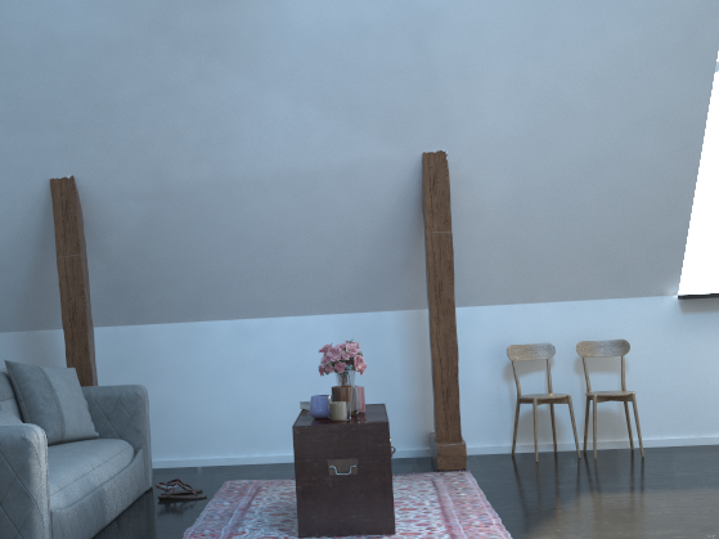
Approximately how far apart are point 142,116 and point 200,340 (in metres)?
1.69

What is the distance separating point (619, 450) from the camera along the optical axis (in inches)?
289

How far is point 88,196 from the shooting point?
6.81 meters

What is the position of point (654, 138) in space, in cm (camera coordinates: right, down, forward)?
(167, -75, 672)

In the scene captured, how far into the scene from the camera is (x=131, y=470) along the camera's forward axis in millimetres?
6076

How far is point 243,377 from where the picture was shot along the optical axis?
746cm

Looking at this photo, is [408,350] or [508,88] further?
[408,350]

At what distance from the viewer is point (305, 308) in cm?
743

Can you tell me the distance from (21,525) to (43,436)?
36 centimetres

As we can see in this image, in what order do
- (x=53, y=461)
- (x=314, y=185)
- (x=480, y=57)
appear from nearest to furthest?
(x=53, y=461) < (x=480, y=57) < (x=314, y=185)

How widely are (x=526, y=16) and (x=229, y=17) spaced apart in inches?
62.4

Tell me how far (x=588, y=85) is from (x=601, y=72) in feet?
0.32

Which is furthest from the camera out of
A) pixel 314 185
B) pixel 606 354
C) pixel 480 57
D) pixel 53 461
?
pixel 606 354

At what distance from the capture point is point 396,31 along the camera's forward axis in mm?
6213

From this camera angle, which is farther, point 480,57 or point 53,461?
point 480,57

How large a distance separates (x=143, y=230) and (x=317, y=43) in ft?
5.48

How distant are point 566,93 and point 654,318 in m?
1.76

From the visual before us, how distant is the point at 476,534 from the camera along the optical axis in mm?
4927

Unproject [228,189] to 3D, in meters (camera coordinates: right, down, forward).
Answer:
(-0.79, -0.48, 6.82)

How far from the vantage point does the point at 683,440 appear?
7.43m

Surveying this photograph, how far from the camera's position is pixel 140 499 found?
620 centimetres

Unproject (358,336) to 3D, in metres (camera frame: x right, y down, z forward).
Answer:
(-0.01, 0.44, 7.46)

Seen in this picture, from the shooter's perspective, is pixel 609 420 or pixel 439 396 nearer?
pixel 439 396
